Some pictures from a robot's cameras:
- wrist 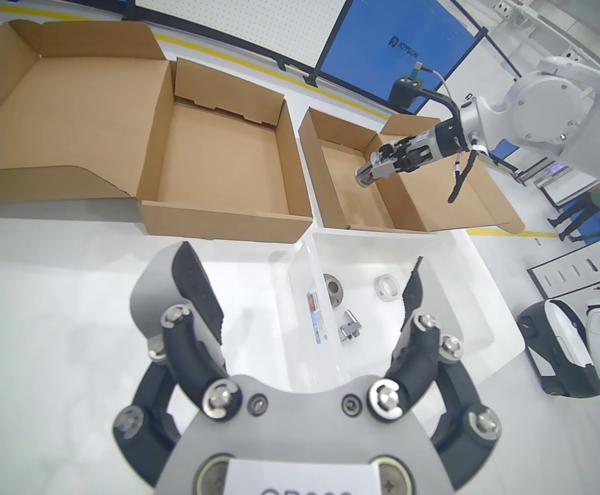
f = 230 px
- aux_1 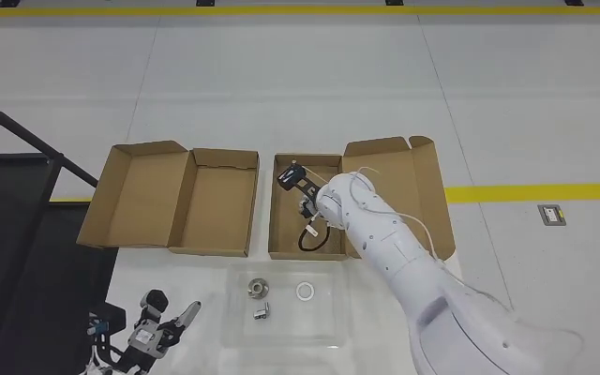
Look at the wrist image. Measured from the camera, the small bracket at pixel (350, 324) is 33.7 centimeters away.
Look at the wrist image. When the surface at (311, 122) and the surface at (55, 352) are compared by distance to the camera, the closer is the surface at (55, 352).
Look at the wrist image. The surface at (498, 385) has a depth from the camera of 118.9 centimeters.
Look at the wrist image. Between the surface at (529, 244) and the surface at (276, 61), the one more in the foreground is the surface at (276, 61).
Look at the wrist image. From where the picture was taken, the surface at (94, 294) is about 23.5 centimeters away.
